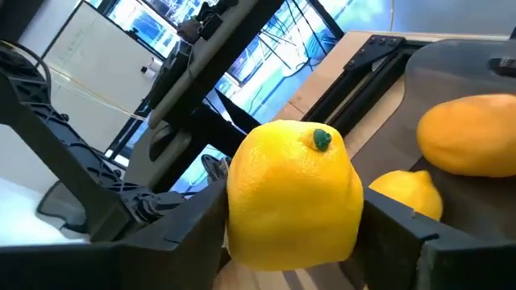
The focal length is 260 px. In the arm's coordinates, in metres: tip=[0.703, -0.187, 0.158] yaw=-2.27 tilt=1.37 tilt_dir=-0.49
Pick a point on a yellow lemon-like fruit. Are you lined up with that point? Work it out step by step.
Yellow lemon-like fruit: pixel (291, 193)
Going straight down, the gripper lands at: (288, 190)
Offset right in the picture ~ 0.014 m
Offset up in the picture ~ -0.021 m
Picture right, in the arm's axes = (cos(yaw), sin(yaw)) = (cos(-2.27), sin(-2.27)) = (-0.644, -0.765)
Picture up, in the arm's axes = (-sin(yaw), cos(yaw)) = (0.765, -0.644)
Move = offset right * picture right + offset up * picture up = 0.014 * (-0.644, -0.765) + (-0.021) * (0.765, -0.644) = (-0.025, 0.003) m
Target = tip + move = (0.703, -0.187) + (-0.025, 0.003) = (0.678, -0.184) m
Distance to move = sqrt((-0.025)**2 + 0.003**2) = 0.025 m
Lined up (within 0.02 m)? 0.025 >= 0.02, so no
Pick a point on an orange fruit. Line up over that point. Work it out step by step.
Orange fruit: pixel (472, 132)
Going straight down, the gripper lands at: (288, 190)
Offset right in the picture ~ 0.078 m
Offset up in the picture ~ 0.059 m
Picture right, in the arm's axes = (cos(yaw), sin(yaw)) = (cos(-2.27), sin(-2.27)) = (-0.644, -0.765)
Picture up, in the arm's axes = (-sin(yaw), cos(yaw)) = (0.765, -0.644)
Move = offset right * picture right + offset up * picture up = 0.078 * (-0.644, -0.765) + 0.059 * (0.765, -0.644) = (-0.005, -0.098) m
Target = tip + move = (0.703, -0.187) + (-0.005, -0.098) = (0.698, -0.285) m
Distance to move = sqrt((-0.005)**2 + (-0.098)**2) = 0.098 m
Lined up to begin with (within 0.02 m)? 0.098 >= 0.02, so no
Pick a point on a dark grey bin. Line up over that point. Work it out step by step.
Dark grey bin: pixel (459, 72)
Going straight down, the gripper lands at: (288, 190)
Offset right in the picture ~ 0.102 m
Offset up in the picture ~ 0.116 m
Picture right, in the arm's axes = (cos(yaw), sin(yaw)) = (cos(-2.27), sin(-2.27)) = (-0.644, -0.765)
Picture up, in the arm's axes = (-sin(yaw), cos(yaw)) = (0.765, -0.644)
Move = offset right * picture right + offset up * picture up = 0.102 * (-0.644, -0.765) + 0.116 * (0.765, -0.644) = (0.023, -0.153) m
Target = tip + move = (0.703, -0.187) + (0.023, -0.153) = (0.726, -0.340) m
Distance to move = sqrt(0.023**2 + (-0.153)**2) = 0.155 m
Lined up to begin with (within 0.02 m)? 0.155 >= 0.02, so no
